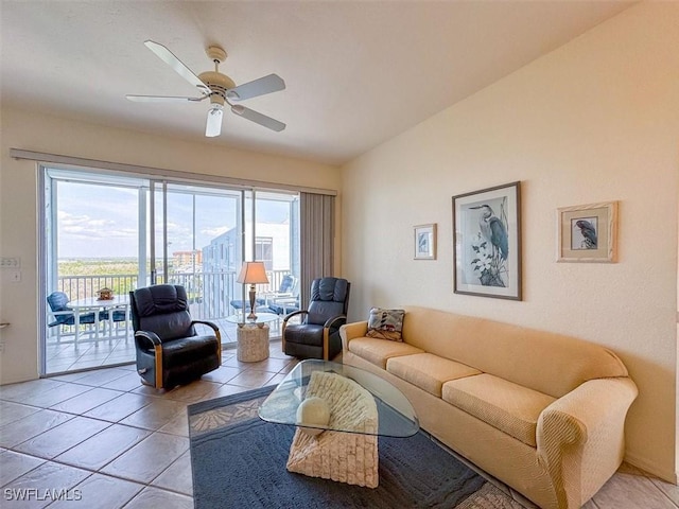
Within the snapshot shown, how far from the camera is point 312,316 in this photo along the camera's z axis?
14.3 feet

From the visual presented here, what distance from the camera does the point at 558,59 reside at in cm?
226

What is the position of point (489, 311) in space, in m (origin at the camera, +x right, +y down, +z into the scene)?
(1.39, 0.52, 2.79)

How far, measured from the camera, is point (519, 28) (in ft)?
6.77

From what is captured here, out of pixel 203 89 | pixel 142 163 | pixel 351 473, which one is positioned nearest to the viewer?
pixel 351 473

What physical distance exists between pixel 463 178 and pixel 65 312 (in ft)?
17.4

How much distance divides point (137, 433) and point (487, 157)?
147 inches

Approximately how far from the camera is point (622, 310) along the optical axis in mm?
1959

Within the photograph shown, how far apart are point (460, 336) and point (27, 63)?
4251 millimetres

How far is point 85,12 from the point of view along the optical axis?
6.26ft

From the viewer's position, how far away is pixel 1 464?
6.36 feet

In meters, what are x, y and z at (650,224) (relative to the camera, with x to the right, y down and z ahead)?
(1.90, -0.18, 1.85)

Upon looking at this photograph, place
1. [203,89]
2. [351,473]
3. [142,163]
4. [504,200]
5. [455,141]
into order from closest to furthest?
[351,473] < [203,89] < [504,200] < [455,141] < [142,163]

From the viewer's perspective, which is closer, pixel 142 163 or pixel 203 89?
pixel 203 89

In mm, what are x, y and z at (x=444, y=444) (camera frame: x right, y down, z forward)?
(760, 1385, 2201)

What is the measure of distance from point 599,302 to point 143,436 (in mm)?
3406

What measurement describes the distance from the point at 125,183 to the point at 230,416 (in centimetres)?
380

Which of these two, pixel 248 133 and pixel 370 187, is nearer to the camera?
pixel 248 133

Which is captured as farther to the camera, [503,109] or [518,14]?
[503,109]

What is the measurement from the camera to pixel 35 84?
2.73 meters

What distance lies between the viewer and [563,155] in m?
2.26

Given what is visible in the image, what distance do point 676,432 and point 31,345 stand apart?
219 inches

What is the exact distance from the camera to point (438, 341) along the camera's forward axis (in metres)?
2.90
